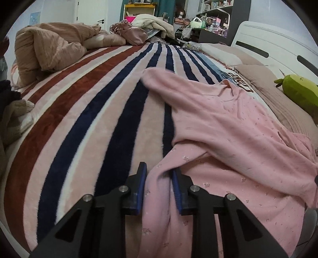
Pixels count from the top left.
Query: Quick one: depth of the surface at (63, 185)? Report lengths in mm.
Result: Looks like 96 millimetres.
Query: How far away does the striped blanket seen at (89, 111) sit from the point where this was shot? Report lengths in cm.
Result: Close to 18.2 centimetres.
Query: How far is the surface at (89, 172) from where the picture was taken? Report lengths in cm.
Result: Its depth is about 11.4 centimetres.
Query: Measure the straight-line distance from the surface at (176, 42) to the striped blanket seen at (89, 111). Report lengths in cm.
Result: Estimated: 189.8 centimetres.
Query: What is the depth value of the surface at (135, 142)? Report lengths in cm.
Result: Around 15.2 centimetres.
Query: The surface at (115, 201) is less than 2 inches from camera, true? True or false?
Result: False
